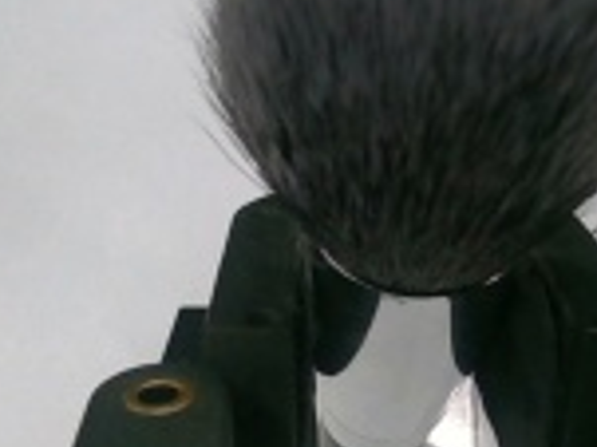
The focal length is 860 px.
Distance of point (x=575, y=132) from the lens? I need it in centimeters. Format: JSON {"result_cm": 6.5}
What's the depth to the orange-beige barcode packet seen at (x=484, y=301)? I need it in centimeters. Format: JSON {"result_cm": null}
Let me know the depth of the brush seen at (x=464, y=25). I need it in centimeters. Format: JSON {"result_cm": 6.1}
